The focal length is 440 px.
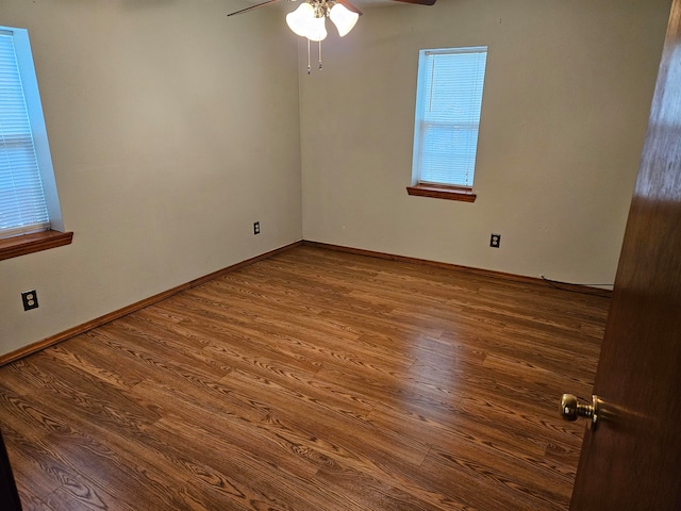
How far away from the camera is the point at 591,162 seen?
130 inches

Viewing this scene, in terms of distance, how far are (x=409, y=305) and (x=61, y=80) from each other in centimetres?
265

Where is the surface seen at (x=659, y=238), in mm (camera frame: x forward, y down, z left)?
(622, -23, -451)

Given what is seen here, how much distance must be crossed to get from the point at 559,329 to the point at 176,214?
288cm

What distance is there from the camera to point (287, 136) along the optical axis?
14.1ft

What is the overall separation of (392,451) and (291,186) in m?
3.11

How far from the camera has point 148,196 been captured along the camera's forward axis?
10.3 ft

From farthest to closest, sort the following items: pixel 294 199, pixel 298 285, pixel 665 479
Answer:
pixel 294 199 → pixel 298 285 → pixel 665 479

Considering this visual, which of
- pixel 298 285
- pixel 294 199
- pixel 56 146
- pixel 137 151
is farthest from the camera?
pixel 294 199

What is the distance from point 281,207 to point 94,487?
3066 mm

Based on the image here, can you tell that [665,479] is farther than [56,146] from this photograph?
No

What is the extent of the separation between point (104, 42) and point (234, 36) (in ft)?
3.65

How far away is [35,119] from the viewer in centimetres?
250

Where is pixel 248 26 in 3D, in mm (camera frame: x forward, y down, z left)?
(3621, -1889, 758)

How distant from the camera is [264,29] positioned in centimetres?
377

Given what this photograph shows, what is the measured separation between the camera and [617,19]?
2969mm

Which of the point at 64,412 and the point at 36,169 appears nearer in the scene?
the point at 64,412

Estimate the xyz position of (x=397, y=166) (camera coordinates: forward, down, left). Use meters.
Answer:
(4.05, -0.82, -0.53)

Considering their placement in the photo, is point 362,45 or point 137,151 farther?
point 362,45

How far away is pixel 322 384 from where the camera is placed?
2.33m

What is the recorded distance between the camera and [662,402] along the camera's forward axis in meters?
0.54

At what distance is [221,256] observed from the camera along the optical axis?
12.6 feet

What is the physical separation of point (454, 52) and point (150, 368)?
3.26 meters
